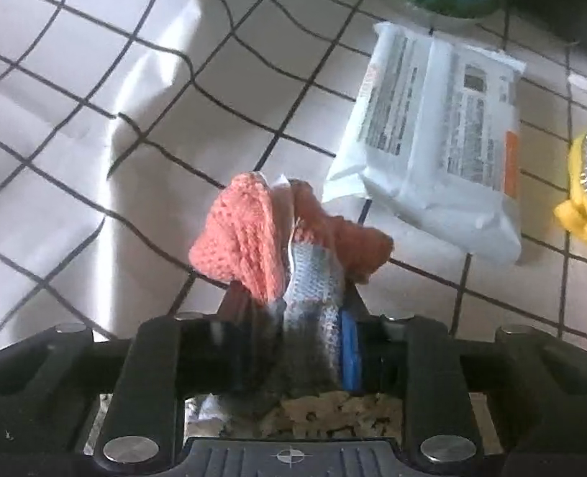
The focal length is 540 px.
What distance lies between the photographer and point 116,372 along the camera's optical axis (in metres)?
0.090

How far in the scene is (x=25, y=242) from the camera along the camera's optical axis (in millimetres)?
182

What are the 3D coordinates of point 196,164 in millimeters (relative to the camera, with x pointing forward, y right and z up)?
(215, -39, 30)

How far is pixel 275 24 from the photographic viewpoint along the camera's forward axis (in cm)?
26.6

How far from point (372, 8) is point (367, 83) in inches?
3.47

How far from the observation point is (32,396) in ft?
0.228

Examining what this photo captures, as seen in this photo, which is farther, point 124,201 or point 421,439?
point 124,201

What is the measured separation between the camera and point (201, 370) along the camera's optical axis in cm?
9.9

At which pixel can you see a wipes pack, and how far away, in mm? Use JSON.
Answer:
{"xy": [431, 140], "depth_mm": 228}

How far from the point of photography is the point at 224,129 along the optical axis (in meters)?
0.228

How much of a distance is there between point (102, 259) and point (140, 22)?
11.8 cm

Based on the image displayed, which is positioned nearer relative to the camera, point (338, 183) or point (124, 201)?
point (124, 201)

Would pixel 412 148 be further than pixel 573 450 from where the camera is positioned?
Yes

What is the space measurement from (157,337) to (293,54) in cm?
20.6

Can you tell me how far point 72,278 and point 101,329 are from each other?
2.3 cm

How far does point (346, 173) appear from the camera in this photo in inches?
8.48

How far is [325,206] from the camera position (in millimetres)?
217

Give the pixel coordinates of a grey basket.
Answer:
(324, 415)

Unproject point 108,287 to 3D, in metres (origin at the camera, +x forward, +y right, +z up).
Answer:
(0.173, -0.062, -0.018)
